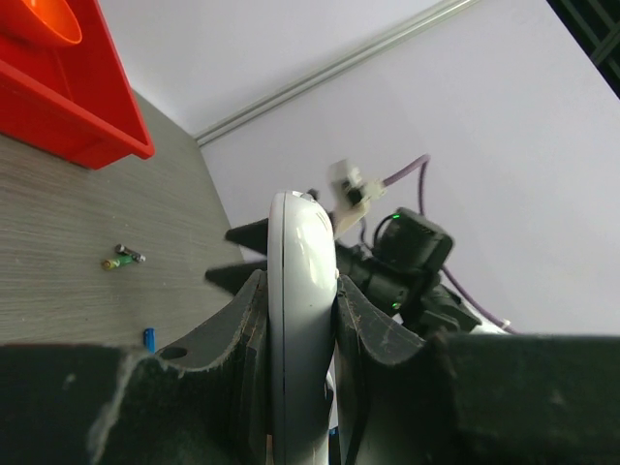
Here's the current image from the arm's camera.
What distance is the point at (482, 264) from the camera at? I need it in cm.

81.8 centimetres

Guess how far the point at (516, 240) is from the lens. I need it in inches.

32.0 inches

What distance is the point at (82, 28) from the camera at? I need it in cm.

50.7 centimetres

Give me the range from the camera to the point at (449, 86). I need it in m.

0.906 metres

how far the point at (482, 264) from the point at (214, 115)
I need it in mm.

729 millimetres

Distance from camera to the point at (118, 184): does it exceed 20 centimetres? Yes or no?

yes

